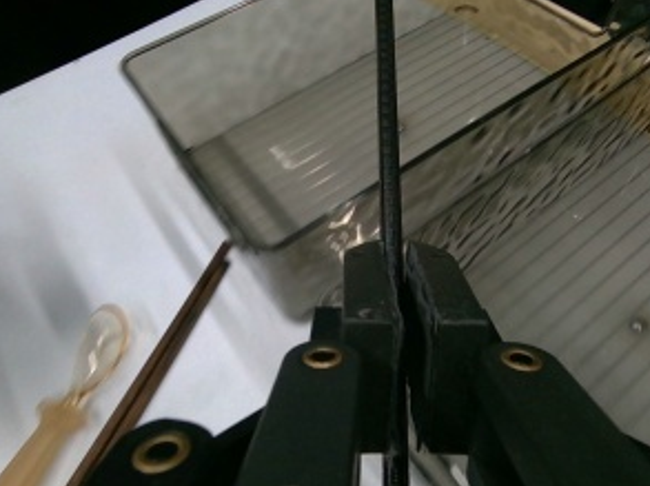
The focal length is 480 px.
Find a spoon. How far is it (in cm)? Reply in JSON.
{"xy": [109, 327], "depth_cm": 25.6}
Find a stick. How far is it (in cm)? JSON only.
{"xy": [147, 380], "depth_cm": 23.7}
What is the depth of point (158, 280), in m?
0.270
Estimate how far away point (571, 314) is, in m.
0.238
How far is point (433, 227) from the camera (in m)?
0.199
